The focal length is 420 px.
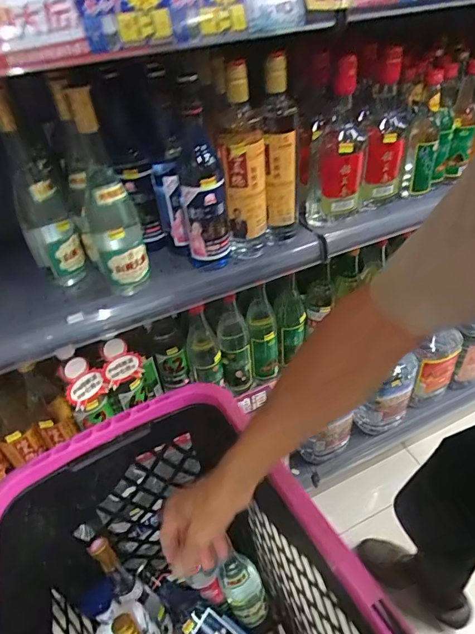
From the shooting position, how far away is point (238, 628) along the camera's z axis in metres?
0.685

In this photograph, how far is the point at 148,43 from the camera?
16.15 inches

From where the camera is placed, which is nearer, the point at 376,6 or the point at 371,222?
the point at 376,6

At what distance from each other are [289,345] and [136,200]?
42.0cm

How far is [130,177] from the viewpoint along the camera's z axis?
62.7 centimetres

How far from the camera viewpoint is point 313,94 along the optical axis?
63.2 centimetres

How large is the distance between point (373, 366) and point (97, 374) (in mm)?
484

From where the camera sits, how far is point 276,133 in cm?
57.9

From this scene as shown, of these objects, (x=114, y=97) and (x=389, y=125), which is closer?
(x=114, y=97)

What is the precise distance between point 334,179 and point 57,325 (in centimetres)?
50.0

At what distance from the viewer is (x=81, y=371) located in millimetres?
683

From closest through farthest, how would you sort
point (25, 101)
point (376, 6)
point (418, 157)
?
point (376, 6) → point (25, 101) → point (418, 157)

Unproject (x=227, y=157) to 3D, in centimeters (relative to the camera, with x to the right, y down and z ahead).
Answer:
(-1.3, -21.5, 56.4)

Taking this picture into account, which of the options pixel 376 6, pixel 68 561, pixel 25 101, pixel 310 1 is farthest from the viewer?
pixel 68 561

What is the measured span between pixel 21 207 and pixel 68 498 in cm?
44.3

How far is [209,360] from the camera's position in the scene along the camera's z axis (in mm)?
859

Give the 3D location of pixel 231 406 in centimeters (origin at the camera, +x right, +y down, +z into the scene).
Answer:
(-1.1, 14.8, 69.3)

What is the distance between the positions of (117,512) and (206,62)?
67.9 centimetres

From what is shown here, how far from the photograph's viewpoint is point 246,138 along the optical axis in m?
0.561

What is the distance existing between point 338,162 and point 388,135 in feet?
0.281

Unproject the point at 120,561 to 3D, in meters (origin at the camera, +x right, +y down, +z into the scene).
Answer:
(-0.192, 0.400, 0.687)

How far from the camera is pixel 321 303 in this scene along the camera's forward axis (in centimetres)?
85.3

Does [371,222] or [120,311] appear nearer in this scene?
[120,311]
